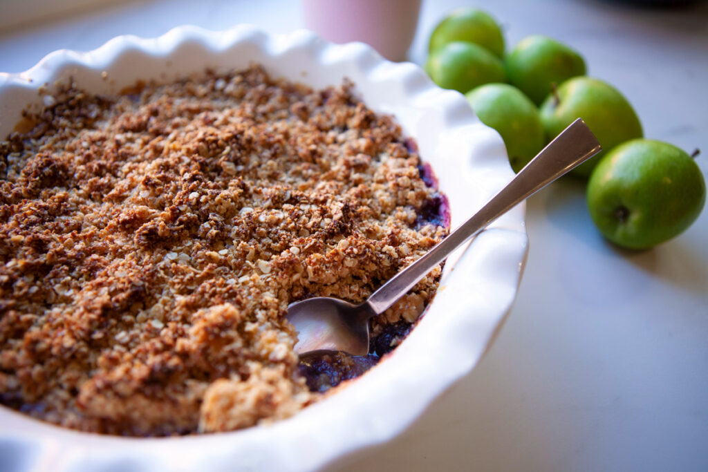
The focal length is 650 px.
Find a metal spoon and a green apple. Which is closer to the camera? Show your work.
Metal spoon: at (355, 318), depth ~ 28.9 cm
Green apple: at (646, 193), depth ~ 35.7 cm
Comparison: 28.9 < 35.7
Closer: metal spoon
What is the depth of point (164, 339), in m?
0.26
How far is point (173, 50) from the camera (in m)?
0.38
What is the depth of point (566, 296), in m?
0.36
